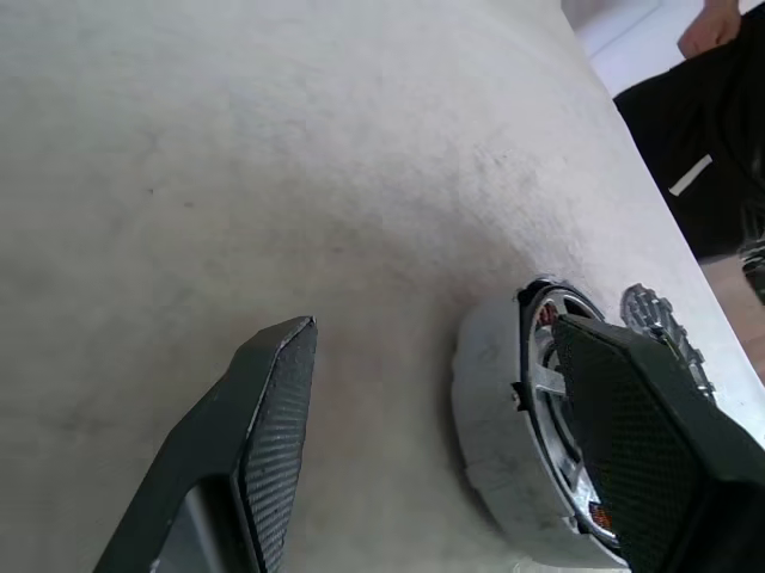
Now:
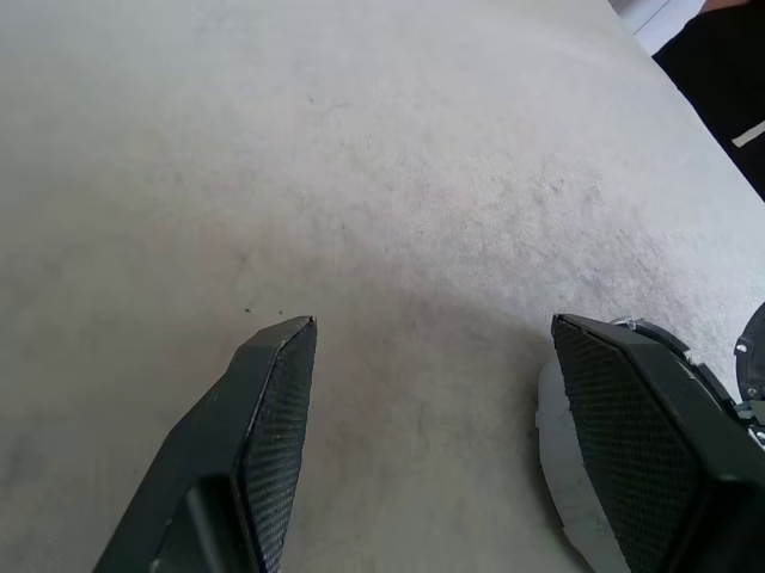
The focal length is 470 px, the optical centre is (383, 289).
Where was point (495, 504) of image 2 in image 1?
[400, 439]
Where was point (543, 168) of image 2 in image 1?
[488, 141]
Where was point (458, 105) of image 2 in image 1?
[413, 60]
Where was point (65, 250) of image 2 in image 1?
out of view
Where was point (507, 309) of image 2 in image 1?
[436, 258]
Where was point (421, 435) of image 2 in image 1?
[331, 357]
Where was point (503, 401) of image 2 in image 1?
[421, 342]
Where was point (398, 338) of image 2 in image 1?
[319, 257]
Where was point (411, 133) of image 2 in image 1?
[362, 70]
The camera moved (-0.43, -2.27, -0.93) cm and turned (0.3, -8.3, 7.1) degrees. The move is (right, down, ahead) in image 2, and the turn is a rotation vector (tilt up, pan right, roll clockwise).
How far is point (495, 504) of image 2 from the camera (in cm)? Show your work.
In image 1: (400, 439)
Lens distortion: small
Corrected for the turn = (400, 439) rotated by (-0.3, 8.3, -7.1) degrees = (488, 437)
Disparity in y = 437 - 504 = -67 px
Pixels from centre = 437 - 289 = 148 px
Depth = (focal length · move down - pixels from centre · move ahead) / disparity = (470 · (-2.27) - 148 · (-0.93)) / (-67) = (-1066.9 - (-137.64)) / (-67) = -929.26 / (-67) = 13.9 cm
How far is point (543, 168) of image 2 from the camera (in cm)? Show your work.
In image 1: (488, 141)
Lens distortion: small
Corrected for the turn = (488, 141) rotated by (-0.3, 8.3, -7.1) degrees = (542, 121)
Disparity in y = 121 - 168 = -47 px
Pixels from centre = 121 - 289 = -168 px
Depth = (focal length · move down - pixels from centre · move ahead) / disparity = (470 · (-2.27) - (-168) · (-0.93)) / (-47) = (-1066.9 - 156.24) / (-47) = -1223.14 / (-47) = 26.0 cm
